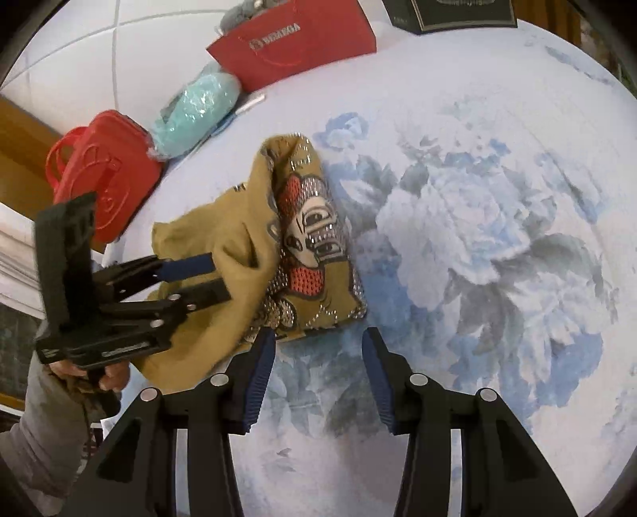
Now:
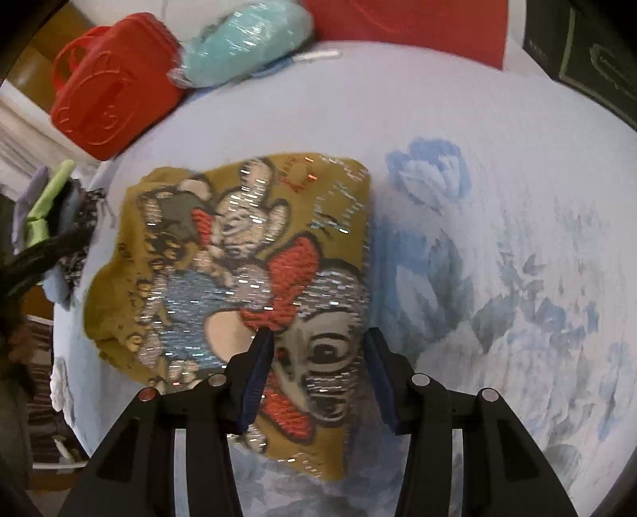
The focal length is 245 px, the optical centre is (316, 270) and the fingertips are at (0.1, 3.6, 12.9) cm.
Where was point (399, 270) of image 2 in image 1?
[341, 181]
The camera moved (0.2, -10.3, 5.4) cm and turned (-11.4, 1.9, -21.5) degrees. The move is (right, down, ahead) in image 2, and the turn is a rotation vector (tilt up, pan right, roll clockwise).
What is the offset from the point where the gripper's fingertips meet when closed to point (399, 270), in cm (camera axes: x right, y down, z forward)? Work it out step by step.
Same point in image 1: (341, 181)
Lens distortion: small
Without the rotation = (341, 181) rotated by (11.4, -1.9, 21.5) degrees = (378, 139)
Parallax in y = 139 - 270 = -131 px
Pixels from centre = 139 - 270 = -131 px
Depth = (focal length · move down - pixels from centre · move ahead) / parallax = (245 · (-10.3) - (-131) · 5.4) / (-131) = (-2523.5 - (-707.4)) / (-131) = -1816.1 / (-131) = 13.9 cm
Right of the camera = (x - centre x) · depth / focal length = (399 - 316) · 13.9 / 245 = 4.7 cm
Down from the camera = (y - centre y) · depth / focal length = (270 - 270) · 13.9 / 245 = 0.0 cm
From the fingertips = (right, down, depth) - fingertips = (4.7, 0.0, 13.9) - (0.1, 3.6, 12.9) = (4.6, -3.6, 1.0) cm
Between the fingers? no
